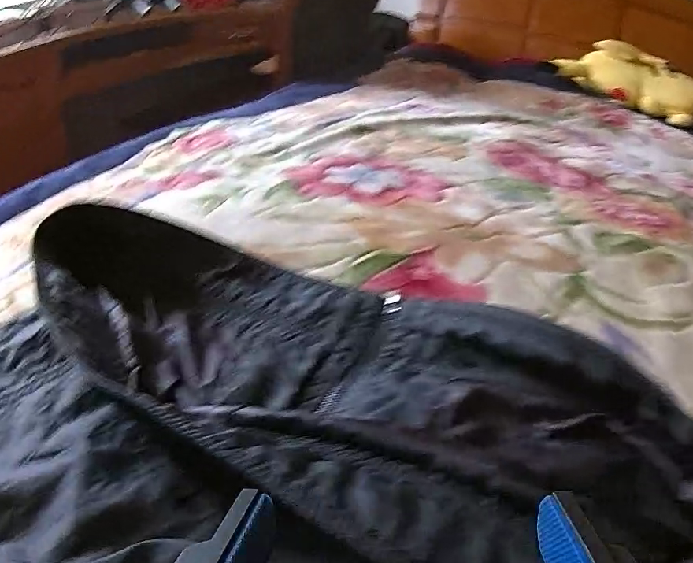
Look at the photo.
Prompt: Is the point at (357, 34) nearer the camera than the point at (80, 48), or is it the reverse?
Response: The point at (80, 48).

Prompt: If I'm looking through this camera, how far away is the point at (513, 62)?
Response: 1.45 m.

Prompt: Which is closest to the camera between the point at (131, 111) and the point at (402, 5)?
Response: The point at (131, 111).

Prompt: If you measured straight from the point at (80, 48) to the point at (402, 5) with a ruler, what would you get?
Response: 1.20 m.

